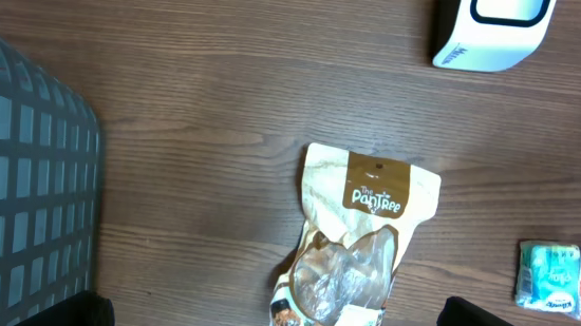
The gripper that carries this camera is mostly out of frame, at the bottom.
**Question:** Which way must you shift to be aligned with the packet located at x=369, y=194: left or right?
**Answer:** Right

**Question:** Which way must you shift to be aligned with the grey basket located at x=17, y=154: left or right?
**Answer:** Left

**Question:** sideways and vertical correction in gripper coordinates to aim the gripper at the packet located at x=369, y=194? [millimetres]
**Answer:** Right: 100 millimetres, down: 87 millimetres

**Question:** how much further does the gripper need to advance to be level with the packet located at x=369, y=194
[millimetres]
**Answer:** 244 millimetres

